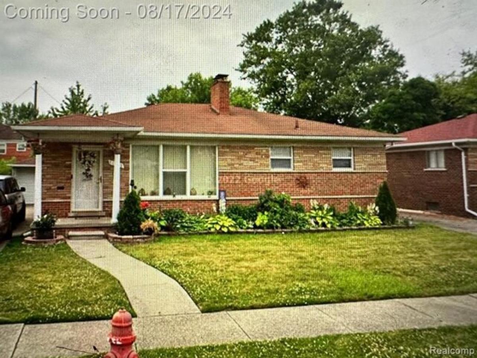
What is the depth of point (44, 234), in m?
7.191
